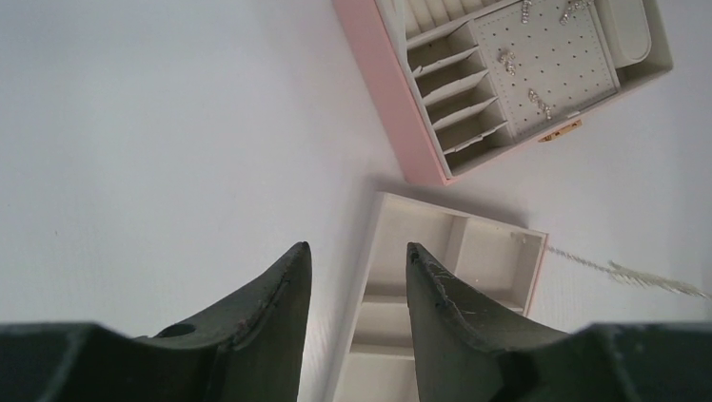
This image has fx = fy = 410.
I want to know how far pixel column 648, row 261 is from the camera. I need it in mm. Close to 449 millimetres.
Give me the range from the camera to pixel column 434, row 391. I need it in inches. Close to 3.4 inches.
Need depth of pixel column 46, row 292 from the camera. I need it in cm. Looks like 30.9 centimetres.
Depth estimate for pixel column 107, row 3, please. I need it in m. Depth: 0.307 metres.
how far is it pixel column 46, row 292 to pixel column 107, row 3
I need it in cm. The distance is about 22.3 centimetres.
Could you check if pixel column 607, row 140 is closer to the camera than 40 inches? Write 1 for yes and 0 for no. 1
